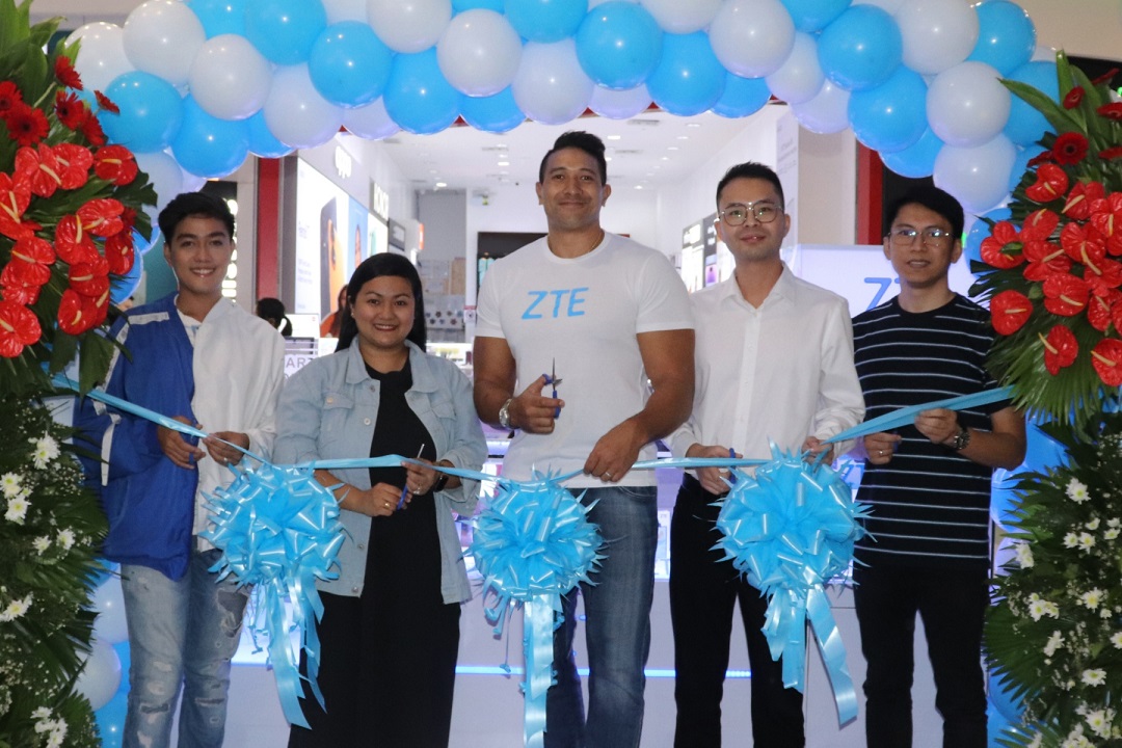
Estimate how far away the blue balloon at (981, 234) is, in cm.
303.3
